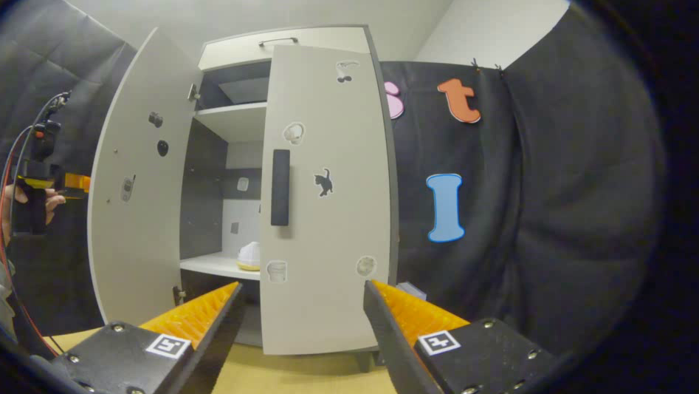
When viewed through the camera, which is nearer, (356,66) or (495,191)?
(356,66)

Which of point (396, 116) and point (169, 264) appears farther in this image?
point (396, 116)

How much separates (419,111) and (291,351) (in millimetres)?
1094

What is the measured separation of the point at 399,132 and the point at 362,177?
0.620 meters

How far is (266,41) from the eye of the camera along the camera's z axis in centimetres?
50.8

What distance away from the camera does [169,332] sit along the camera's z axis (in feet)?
0.212

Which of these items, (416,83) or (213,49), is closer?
(213,49)

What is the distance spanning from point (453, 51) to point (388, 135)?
164.0cm

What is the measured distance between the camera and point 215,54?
1.638 ft

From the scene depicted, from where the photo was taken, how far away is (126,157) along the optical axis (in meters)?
0.266

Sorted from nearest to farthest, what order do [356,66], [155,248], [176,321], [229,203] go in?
[176,321] < [155,248] < [356,66] < [229,203]

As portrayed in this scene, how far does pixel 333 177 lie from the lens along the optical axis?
45.6 centimetres

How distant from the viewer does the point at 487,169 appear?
93.5 cm

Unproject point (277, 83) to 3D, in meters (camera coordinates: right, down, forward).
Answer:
(-0.143, -0.274, 0.428)

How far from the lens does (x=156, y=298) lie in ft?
1.075

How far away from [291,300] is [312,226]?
0.541 feet

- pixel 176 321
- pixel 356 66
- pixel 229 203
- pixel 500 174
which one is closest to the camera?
pixel 176 321

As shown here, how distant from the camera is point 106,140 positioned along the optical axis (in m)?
0.210

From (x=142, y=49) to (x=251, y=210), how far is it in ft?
2.126

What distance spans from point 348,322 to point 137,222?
471 mm

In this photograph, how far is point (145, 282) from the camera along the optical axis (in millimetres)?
304

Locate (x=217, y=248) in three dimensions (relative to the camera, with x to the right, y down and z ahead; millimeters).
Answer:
(-429, 203, 675)

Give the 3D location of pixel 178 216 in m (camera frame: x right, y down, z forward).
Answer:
(-0.405, 0.061, 0.457)
